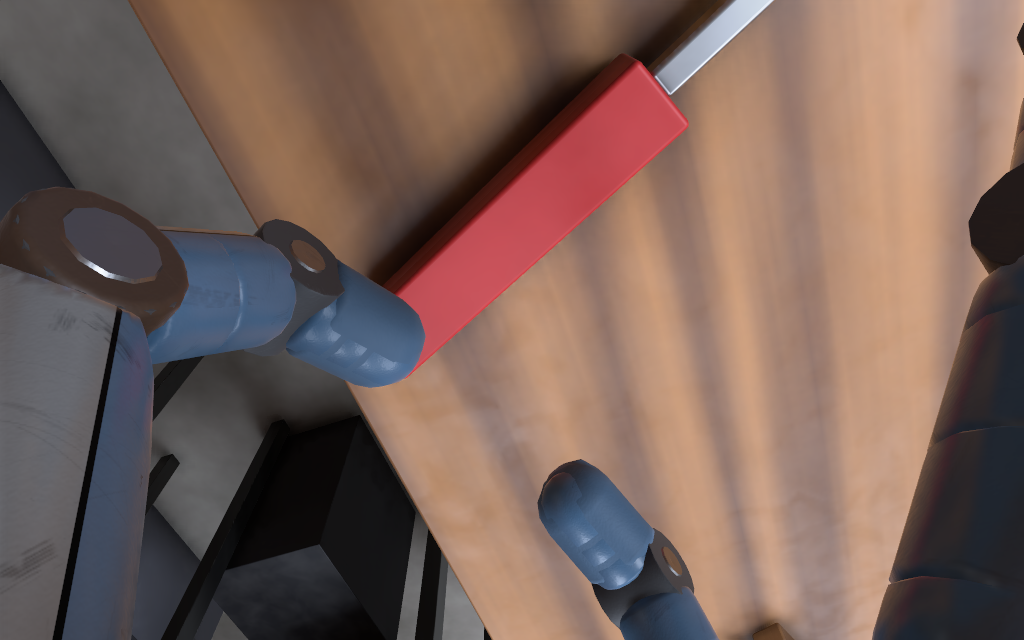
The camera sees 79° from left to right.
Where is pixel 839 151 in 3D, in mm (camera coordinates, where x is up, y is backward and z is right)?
(63, -235, 123)

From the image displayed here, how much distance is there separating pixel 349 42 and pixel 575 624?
1.048 feet

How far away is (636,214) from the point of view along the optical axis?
244 mm

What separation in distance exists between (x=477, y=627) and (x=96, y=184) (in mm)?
1352

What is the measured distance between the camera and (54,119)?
1.031 meters

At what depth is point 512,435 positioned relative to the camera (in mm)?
294

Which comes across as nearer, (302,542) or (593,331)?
(593,331)

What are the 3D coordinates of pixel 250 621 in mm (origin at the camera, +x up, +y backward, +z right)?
(-531, -1101, -460)

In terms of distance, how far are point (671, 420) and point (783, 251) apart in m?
0.091

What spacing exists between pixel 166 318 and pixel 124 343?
0.044 ft

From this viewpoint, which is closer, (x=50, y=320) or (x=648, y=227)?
(x=50, y=320)

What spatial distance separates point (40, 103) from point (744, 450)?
1.209 m

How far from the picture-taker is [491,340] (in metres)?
0.269

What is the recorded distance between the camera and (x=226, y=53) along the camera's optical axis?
0.701 feet

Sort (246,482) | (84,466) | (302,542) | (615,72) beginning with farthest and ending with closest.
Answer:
(246,482)
(302,542)
(615,72)
(84,466)

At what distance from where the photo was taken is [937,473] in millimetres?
60

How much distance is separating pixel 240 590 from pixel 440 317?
41.15 inches

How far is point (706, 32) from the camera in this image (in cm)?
19.8

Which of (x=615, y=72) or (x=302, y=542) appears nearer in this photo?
(x=615, y=72)

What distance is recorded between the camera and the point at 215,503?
4.701 ft

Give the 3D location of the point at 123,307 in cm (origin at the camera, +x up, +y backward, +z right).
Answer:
(0.2, -7.8, -4.8)

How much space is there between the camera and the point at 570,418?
0.951 ft

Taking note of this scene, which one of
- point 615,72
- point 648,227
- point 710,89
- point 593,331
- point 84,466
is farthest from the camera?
point 593,331
